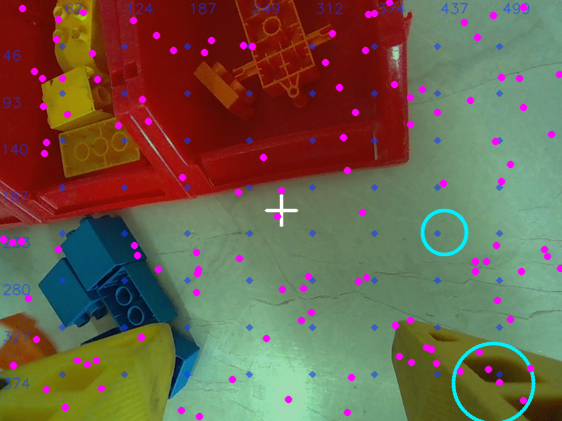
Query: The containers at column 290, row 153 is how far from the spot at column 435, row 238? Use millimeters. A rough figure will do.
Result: I'd say 97 mm.
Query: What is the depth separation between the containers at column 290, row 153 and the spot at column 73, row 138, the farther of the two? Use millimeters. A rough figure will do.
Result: I'd say 68 mm.
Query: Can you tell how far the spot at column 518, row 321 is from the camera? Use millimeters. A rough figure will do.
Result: It's roughly 183 mm from the lens.
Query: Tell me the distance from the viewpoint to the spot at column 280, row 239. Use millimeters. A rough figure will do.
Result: I'd estimate 222 mm.
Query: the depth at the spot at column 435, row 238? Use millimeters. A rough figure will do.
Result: I'd estimate 194 mm.
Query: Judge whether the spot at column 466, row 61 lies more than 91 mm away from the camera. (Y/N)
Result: Y
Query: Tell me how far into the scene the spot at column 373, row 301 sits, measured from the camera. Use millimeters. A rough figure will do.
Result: Depth: 206 mm.
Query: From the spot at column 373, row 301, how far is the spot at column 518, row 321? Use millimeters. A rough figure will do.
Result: Around 75 mm, point to point.
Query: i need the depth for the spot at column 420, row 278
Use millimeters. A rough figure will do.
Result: Somewhere near 197 mm.
